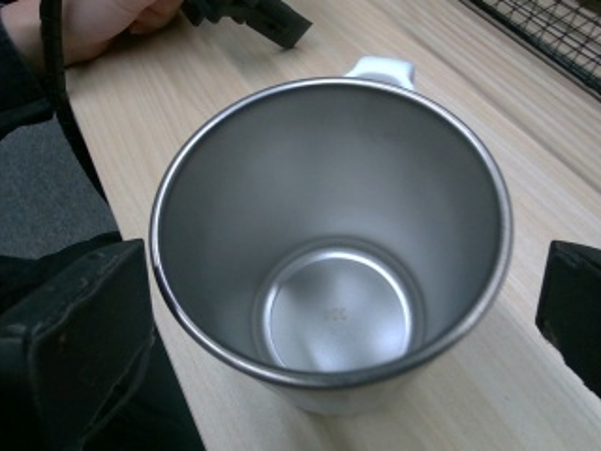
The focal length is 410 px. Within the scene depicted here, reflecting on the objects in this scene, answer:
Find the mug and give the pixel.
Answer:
(333, 254)

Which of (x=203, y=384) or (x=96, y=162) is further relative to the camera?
(x=96, y=162)

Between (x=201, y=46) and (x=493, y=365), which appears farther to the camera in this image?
(x=201, y=46)

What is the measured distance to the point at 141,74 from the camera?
295 mm

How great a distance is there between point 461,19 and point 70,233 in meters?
1.062

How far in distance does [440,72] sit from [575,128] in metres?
0.086

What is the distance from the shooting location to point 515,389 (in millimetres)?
167

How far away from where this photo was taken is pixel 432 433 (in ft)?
0.535

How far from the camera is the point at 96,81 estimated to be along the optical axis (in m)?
0.296

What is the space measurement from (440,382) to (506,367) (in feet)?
0.095

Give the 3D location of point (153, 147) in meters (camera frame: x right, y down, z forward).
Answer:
(-0.093, -0.049, 0.258)

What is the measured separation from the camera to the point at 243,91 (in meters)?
0.274

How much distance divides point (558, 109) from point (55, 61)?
319 mm

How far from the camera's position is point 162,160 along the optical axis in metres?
0.252

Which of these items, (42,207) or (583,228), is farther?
(42,207)

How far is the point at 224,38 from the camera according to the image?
30.4cm

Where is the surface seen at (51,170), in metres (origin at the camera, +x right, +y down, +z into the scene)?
(-0.710, -0.158, 1.171)

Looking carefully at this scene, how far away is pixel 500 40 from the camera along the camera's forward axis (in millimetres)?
270
